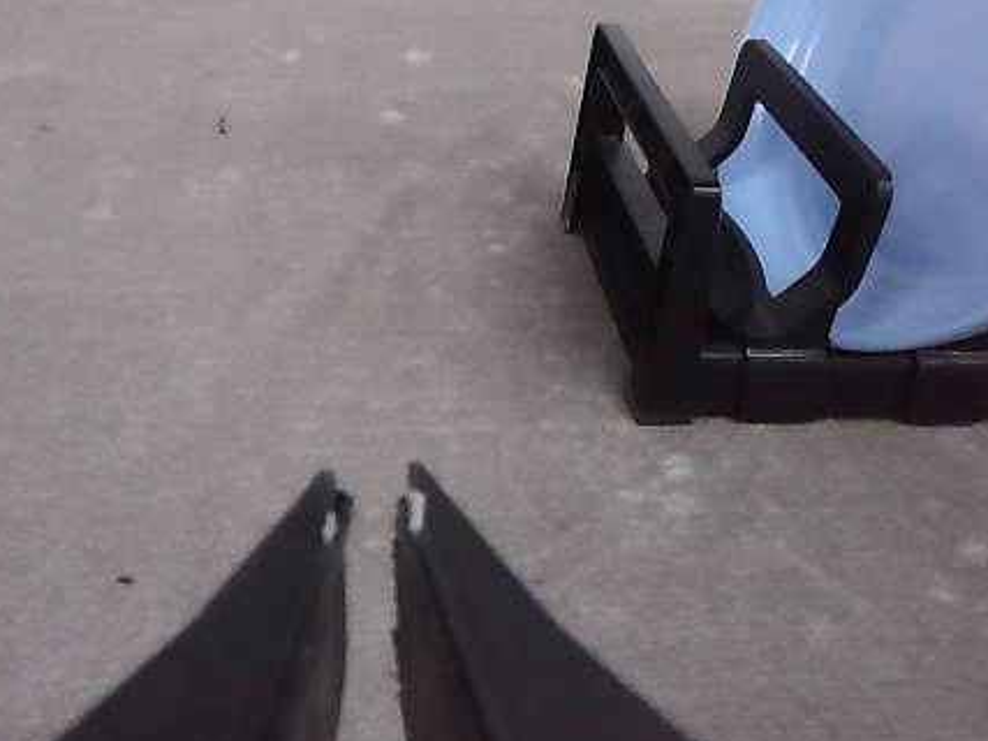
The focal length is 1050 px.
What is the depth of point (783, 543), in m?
0.273
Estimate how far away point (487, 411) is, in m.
0.312
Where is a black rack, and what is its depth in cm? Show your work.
Pixel: (720, 346)
Edge pixels: (822, 100), (822, 415)
Span in pixels = 415 - 100 = 315 px
Actual span: about 9.4 cm
Depth = focal length * actual span / span in pixels = 1050 * 9.4 / 315 = 31.3 cm
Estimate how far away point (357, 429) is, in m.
0.302
